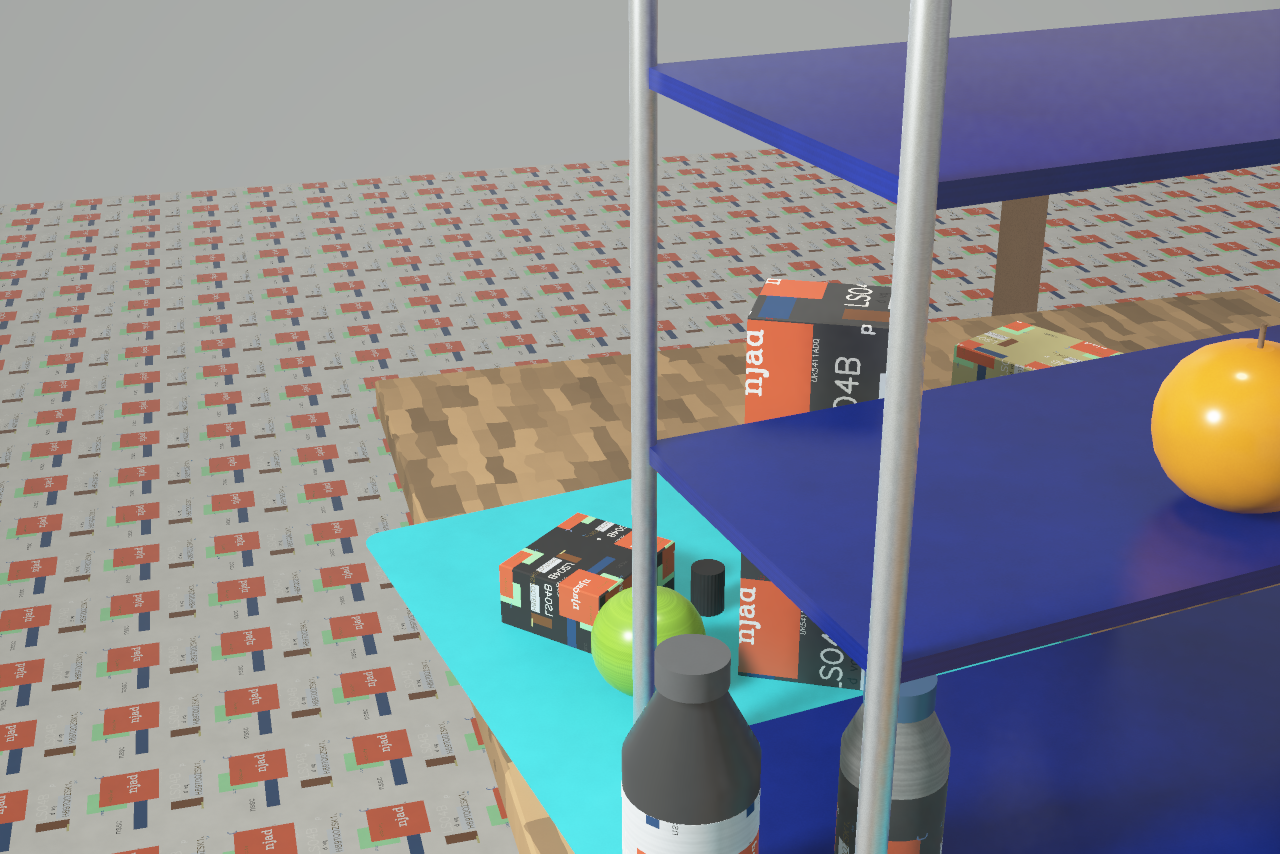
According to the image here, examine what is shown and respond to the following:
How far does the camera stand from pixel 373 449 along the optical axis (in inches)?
126.77

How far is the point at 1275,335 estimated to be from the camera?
2.763ft

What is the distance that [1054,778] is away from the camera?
767mm

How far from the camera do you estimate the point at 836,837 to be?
2.232 feet

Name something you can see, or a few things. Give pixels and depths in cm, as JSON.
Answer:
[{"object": "cap", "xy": [708, 587], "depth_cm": 91.8}]

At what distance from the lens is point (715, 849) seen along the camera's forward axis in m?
0.616

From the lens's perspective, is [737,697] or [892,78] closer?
[892,78]

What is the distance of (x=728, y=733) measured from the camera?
0.610 meters

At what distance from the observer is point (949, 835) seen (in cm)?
72.8

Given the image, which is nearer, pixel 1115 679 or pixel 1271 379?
pixel 1271 379

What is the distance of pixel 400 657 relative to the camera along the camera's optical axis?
249.4 centimetres

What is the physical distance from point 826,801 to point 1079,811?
0.393 feet

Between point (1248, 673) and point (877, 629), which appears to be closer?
point (877, 629)

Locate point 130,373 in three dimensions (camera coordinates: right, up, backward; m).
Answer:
(-1.177, 0.124, -3.608)

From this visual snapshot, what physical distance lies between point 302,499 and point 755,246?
1891 mm

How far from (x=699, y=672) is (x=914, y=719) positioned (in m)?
0.102

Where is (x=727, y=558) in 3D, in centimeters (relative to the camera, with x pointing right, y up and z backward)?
(5.6, -8.3, -99.1)

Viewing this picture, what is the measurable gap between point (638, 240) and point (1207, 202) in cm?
461.8
